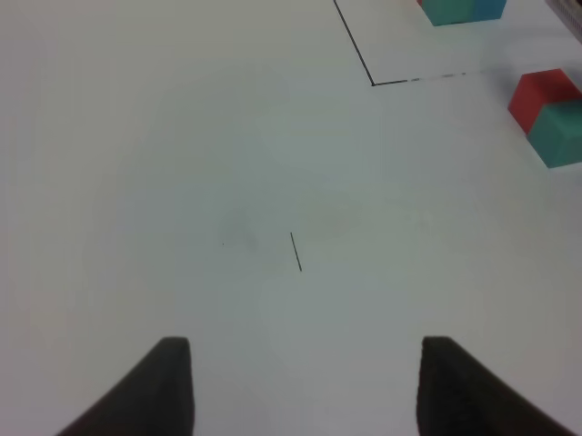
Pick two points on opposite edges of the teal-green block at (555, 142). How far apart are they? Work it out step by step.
Actual size ~ 5.3 cm
Endpoints: (555, 104), (555, 166)
Apparent size = 166 - 104 = 62 px
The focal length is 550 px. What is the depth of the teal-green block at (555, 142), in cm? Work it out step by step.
Distance = focal length * actual size / apparent size = 550 * 5.3 / 62 = 47.0 cm
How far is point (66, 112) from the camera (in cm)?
50.8
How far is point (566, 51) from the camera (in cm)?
56.6
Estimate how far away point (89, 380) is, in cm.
35.9
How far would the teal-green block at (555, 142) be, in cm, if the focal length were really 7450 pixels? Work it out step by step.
Distance = focal length * actual size / apparent size = 7450 * 5.3 / 62 = 636.9 cm
